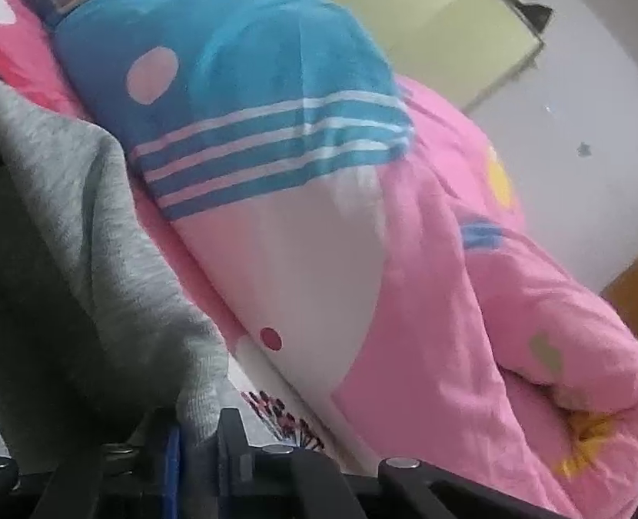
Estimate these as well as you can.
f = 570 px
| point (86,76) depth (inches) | 21.5 |
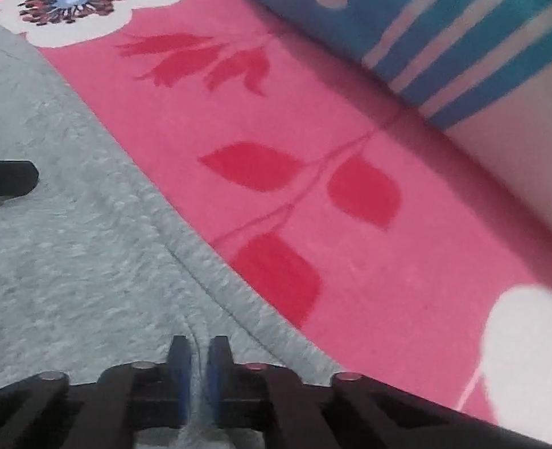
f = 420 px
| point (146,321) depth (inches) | 5.8 |
